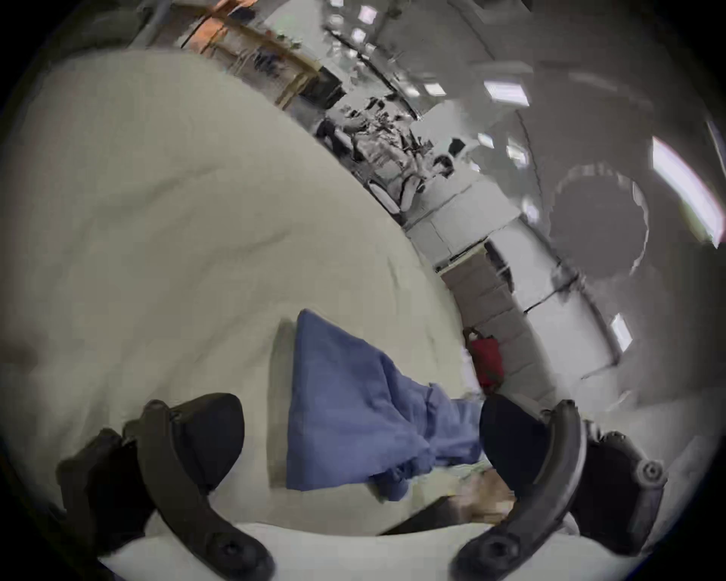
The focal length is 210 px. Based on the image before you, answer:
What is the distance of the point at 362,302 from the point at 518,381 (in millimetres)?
931

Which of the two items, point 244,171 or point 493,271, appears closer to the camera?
point 244,171

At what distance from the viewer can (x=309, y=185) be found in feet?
1.310

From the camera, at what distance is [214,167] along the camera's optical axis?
0.195m

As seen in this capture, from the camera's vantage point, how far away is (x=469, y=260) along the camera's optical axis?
51.49 inches

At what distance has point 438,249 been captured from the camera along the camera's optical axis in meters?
2.973

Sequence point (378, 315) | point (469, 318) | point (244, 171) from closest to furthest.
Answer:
point (244, 171), point (378, 315), point (469, 318)

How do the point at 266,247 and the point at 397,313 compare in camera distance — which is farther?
the point at 397,313

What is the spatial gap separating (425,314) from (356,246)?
12.15 inches

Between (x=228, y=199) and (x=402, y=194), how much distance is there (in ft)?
8.576

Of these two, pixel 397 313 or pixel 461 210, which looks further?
pixel 461 210

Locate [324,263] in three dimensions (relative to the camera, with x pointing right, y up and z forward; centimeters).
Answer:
(-5.4, 4.0, 29.5)

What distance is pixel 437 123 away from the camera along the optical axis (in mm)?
4249

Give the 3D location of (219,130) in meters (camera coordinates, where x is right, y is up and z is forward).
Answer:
(-0.235, 0.263, 0.232)

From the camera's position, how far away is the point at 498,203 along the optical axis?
255.1 centimetres

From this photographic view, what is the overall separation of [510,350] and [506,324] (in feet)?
0.457

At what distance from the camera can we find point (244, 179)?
23.4 cm

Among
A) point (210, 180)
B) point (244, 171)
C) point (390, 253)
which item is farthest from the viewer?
point (390, 253)

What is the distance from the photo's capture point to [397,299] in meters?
0.474

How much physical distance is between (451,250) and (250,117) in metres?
2.888

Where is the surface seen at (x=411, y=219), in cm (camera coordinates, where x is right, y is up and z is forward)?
(83.7, 124.7, 351.0)

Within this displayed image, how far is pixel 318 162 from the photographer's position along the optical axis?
0.550 metres

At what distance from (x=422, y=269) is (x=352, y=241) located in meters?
0.593
